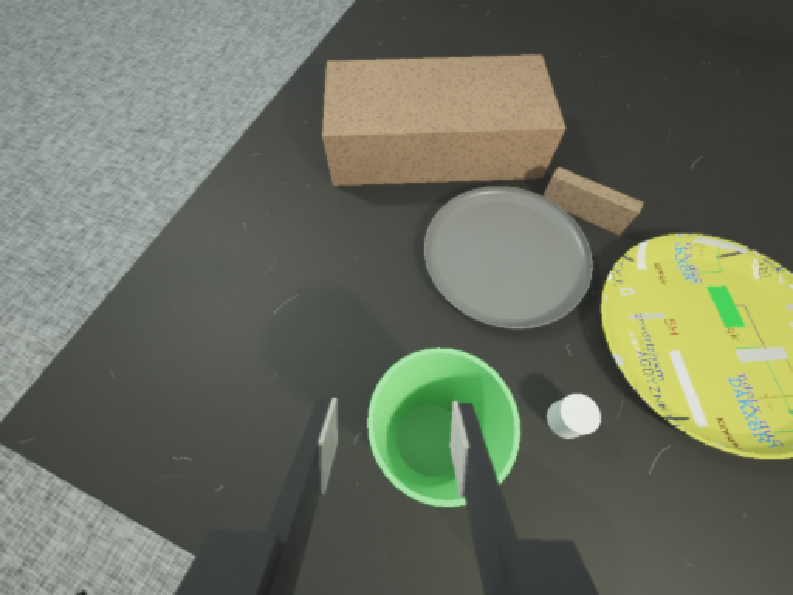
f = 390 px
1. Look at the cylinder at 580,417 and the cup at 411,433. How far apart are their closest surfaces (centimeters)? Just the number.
6.8
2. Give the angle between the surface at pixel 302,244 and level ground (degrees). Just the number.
0
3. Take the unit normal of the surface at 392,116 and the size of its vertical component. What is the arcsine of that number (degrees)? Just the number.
90
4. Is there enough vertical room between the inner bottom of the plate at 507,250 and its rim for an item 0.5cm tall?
yes
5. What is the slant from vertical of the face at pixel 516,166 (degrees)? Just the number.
0
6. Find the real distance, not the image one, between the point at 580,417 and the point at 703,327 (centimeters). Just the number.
17.3
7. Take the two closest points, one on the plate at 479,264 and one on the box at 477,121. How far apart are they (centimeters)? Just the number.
2.1
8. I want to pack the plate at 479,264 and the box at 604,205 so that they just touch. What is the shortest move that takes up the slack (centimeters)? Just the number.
0.6
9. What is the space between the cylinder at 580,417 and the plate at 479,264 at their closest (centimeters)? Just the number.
6.8
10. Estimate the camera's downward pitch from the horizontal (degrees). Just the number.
64
